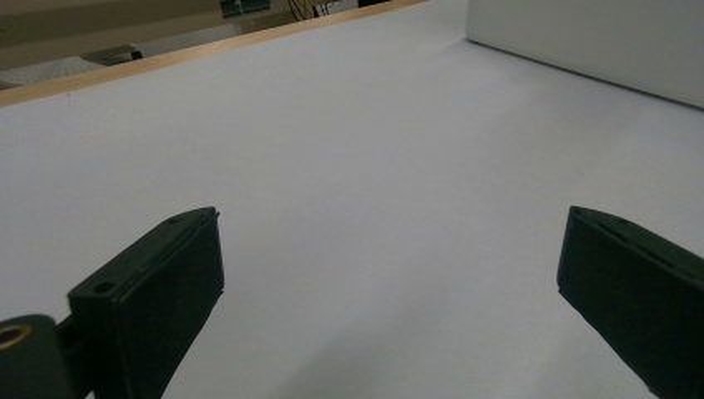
- does the camera sit more than 650 millimetres from point x=547, y=143
Options: No | Yes
- No
- Estimate, in the real 3D scene, the distance from point x=547, y=143 to point x=636, y=205.
Options: 150 millimetres | 71 millimetres | 33 millimetres
- 71 millimetres
- Given point x=127, y=87 and point x=195, y=253, return the one farther from the camera.
Options: point x=127, y=87 | point x=195, y=253
- point x=127, y=87
- Roughly how far is point x=402, y=117 from point x=606, y=300 in the actual scene?
Options: 223 millimetres | 113 millimetres | 862 millimetres | 438 millimetres
- 223 millimetres
- What's the camera depth reading for point x=606, y=300?
Options: 79 millimetres | 11 millimetres | 22 millimetres | 41 millimetres
- 79 millimetres
- What is the direct line distance between point x=655, y=157 and point x=127, y=87?
Options: 908 millimetres | 417 millimetres
- 417 millimetres
